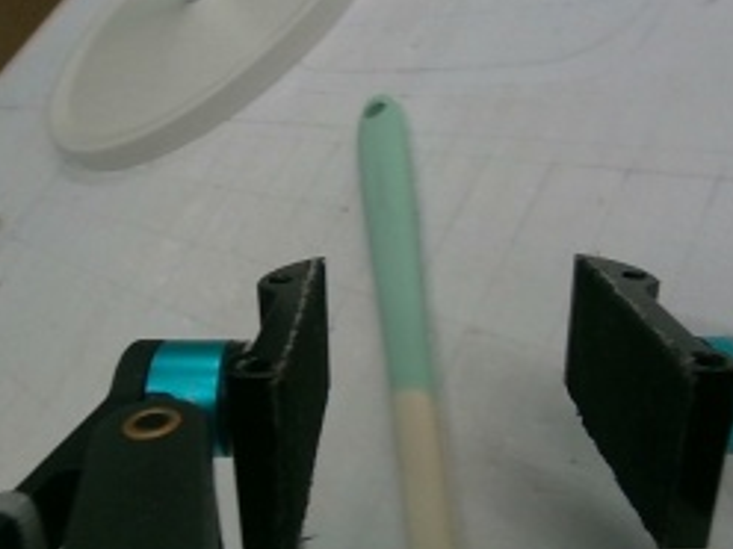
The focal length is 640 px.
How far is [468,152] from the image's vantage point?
0.18 m

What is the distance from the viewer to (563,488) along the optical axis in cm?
11.6

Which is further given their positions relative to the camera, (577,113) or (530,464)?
(577,113)

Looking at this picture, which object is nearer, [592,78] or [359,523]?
[359,523]

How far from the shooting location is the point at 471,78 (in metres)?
0.20

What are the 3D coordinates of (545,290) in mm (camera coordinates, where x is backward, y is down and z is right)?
(-141, 4, 40)

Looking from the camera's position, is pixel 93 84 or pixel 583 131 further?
pixel 93 84

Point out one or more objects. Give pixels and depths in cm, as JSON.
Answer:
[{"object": "spatula", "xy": [400, 287], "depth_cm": 16.4}]

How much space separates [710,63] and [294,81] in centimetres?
15.0

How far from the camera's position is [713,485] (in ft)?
0.23

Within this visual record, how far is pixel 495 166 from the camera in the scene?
170 mm

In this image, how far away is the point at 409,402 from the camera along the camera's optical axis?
0.14 metres

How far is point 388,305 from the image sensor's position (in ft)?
0.53

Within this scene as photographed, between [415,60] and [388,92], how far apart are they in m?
0.01

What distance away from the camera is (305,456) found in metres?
0.08

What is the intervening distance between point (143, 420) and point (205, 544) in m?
0.02

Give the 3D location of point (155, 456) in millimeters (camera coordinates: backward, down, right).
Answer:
(-62, 18, -20)

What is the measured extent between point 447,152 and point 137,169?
0.16m
